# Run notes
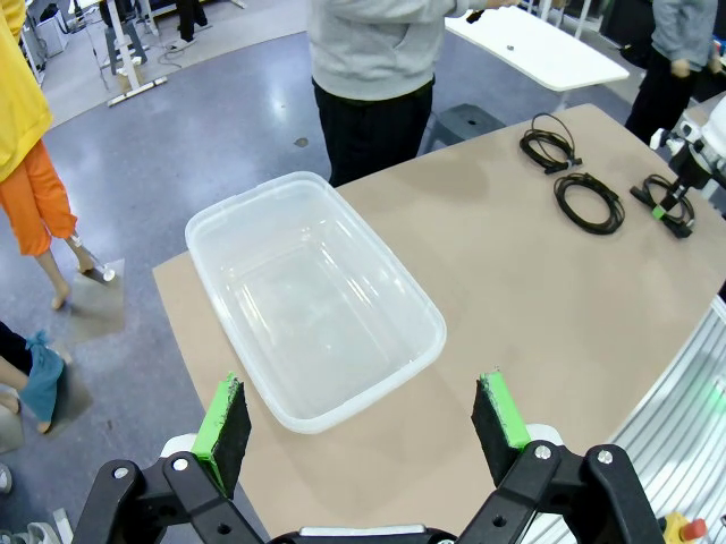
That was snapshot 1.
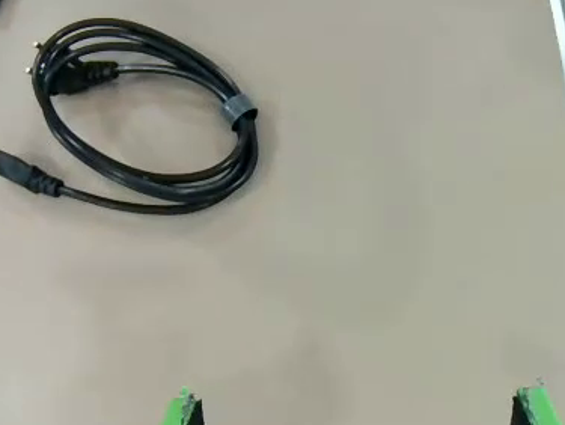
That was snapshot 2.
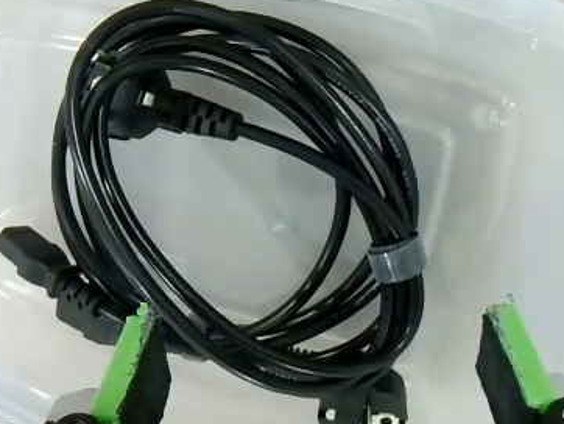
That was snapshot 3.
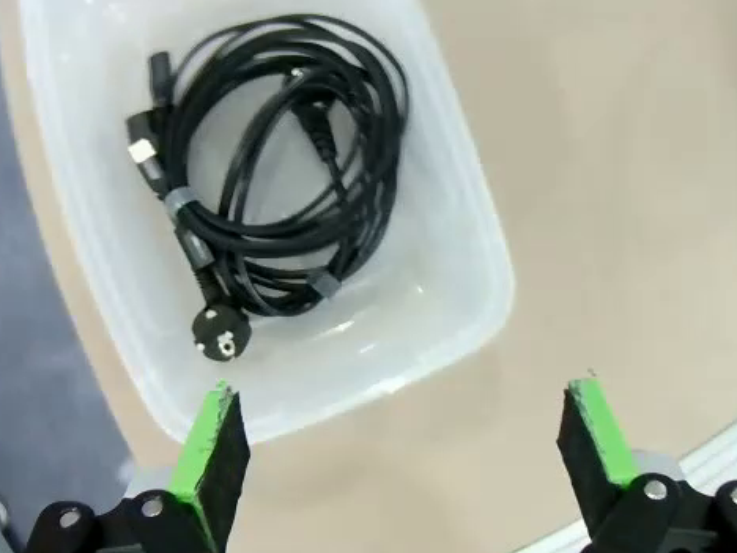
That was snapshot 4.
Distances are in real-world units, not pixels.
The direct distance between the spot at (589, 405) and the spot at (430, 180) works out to 236 millimetres.
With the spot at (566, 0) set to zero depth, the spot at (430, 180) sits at -68 millimetres.
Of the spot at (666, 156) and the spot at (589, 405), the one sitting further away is the spot at (666, 156).
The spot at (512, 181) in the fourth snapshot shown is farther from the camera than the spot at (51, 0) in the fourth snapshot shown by 132 millimetres.
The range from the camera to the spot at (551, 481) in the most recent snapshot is 433 millimetres.
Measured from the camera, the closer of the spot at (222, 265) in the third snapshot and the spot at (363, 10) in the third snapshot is the spot at (363, 10) in the third snapshot.
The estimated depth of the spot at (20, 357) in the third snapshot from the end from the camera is 329 millimetres.
